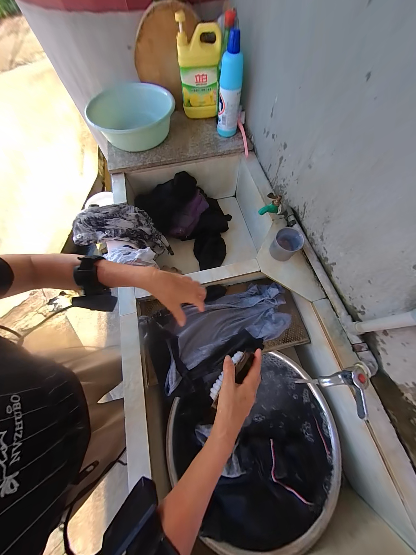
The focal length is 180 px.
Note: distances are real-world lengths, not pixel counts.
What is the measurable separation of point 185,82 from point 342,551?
1294 mm

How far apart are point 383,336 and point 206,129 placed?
2.849ft

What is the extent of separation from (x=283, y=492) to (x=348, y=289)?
1.483ft

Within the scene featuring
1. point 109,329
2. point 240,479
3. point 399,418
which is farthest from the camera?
point 109,329

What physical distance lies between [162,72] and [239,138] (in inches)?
15.48

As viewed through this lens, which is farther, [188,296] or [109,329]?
[109,329]

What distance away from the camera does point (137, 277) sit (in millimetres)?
303

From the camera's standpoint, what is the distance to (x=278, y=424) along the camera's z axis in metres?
0.444

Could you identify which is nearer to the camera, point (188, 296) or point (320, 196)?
point (188, 296)

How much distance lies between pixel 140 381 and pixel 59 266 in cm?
29.7

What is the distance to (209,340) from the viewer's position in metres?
0.473

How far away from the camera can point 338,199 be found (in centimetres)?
36.6

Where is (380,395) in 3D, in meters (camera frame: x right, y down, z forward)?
(0.360, 0.246, 0.375)

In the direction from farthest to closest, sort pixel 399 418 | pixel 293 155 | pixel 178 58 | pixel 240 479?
pixel 178 58 → pixel 293 155 → pixel 240 479 → pixel 399 418

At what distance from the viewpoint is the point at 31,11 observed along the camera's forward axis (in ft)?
2.027

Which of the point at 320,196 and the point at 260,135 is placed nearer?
the point at 320,196

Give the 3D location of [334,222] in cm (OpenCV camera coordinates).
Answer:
(27.6, -12.1, 39.1)

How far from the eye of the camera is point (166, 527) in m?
0.221

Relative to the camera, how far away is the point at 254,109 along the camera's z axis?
0.606 m

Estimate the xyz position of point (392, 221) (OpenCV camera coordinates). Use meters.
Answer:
(0.291, -0.088, 0.281)

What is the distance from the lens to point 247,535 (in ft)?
1.219

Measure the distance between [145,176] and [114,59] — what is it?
454 mm

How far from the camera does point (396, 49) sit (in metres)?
0.229
